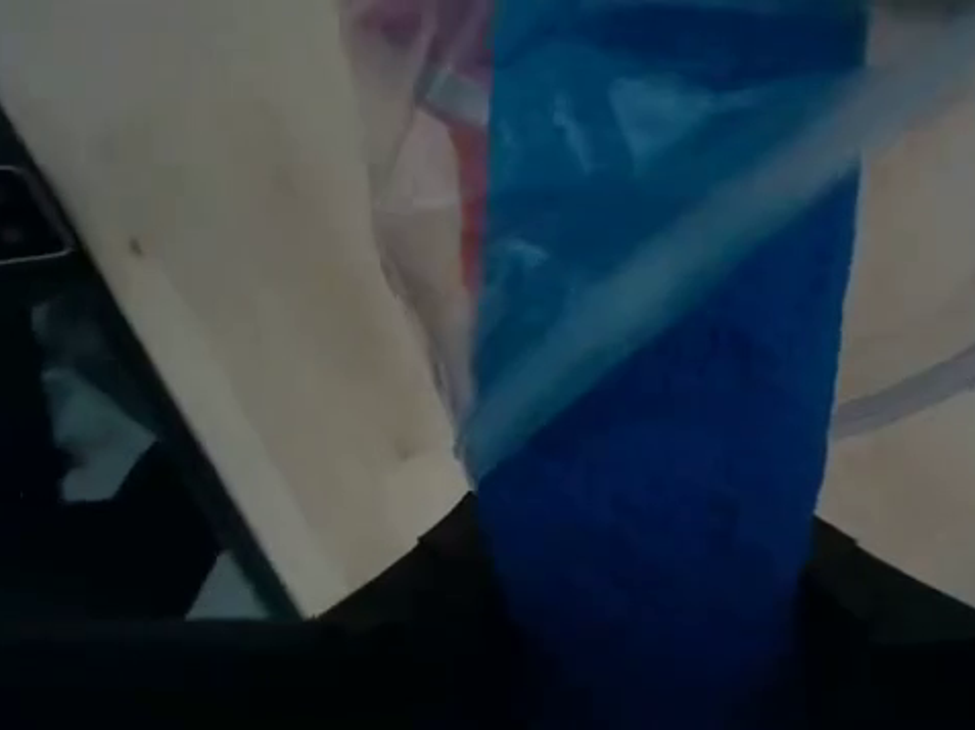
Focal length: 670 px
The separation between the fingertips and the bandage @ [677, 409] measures 4.5 cm.
